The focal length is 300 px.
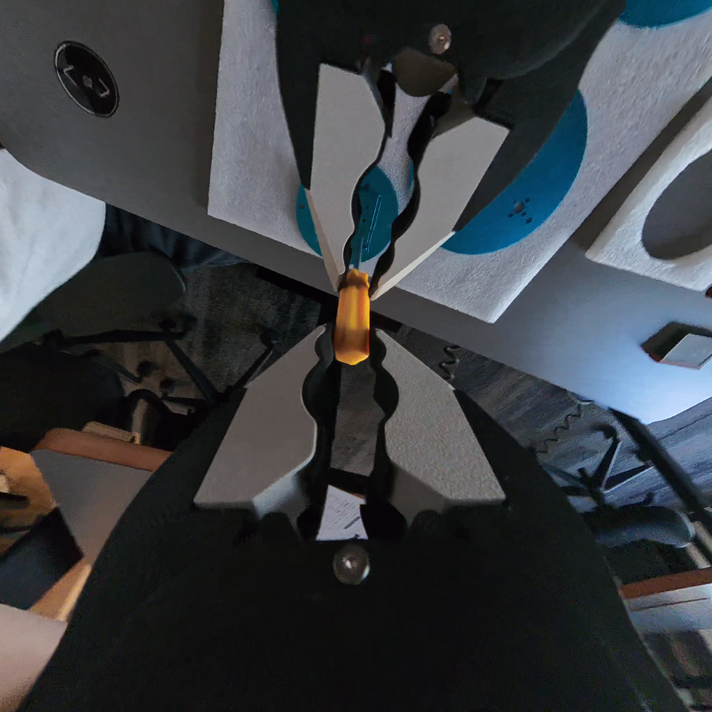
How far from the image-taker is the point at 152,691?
3.8 cm

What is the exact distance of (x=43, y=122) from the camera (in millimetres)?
204

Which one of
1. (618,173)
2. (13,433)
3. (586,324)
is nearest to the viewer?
(618,173)

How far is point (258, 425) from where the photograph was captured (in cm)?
8.2

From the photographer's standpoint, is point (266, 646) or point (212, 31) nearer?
point (266, 646)

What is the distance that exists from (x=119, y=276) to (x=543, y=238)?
487 millimetres

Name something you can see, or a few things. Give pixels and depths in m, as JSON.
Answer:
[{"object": "handle", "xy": [351, 323], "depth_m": 0.142}, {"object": "small box", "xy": [682, 346], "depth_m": 0.315}, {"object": "blue plate", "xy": [379, 200], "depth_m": 0.225}, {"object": "larger blue disc", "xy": [539, 200], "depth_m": 0.228}]

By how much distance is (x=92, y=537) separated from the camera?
57.3cm

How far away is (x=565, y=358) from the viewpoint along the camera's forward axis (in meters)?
0.343

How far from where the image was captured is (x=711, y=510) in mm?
1030

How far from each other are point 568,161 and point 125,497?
65.3cm

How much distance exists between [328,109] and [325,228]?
4.4 cm

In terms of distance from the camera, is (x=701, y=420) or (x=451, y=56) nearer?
(x=451, y=56)

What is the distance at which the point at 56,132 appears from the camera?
0.207 metres

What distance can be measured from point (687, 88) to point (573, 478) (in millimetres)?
1943

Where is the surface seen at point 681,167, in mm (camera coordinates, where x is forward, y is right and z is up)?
(207, 225, 131)

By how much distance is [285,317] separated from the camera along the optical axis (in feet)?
3.822

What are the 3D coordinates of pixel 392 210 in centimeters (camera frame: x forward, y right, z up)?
(23.5, 2.9, 11.5)
